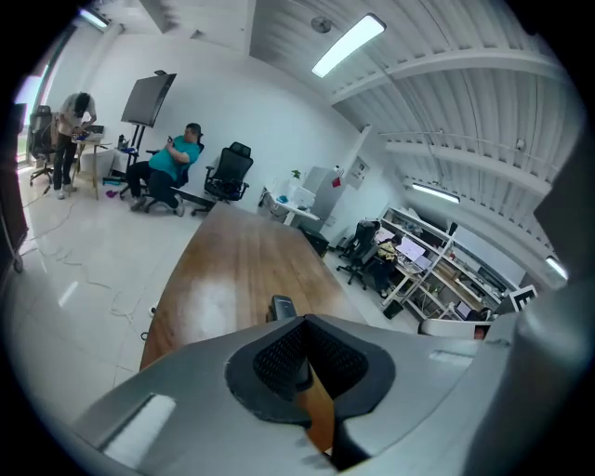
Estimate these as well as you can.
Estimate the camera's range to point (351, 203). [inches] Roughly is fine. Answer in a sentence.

The distance from the camera to point (351, 203) is 109 in.

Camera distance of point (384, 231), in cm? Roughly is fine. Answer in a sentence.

The camera sees point (384, 231) at a depth of 282 cm.

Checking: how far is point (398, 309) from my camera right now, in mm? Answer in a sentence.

Seen from the camera, point (398, 309) lies at a depth of 1671 mm.

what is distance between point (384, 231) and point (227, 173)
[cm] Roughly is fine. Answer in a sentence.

Measured in 3D, the distance from point (384, 231) to point (227, 173) is 318 cm.

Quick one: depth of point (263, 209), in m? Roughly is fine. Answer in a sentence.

Relative to the camera, point (263, 209) sits at a depth of 2.27 m.

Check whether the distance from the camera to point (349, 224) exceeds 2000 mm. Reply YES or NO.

YES.

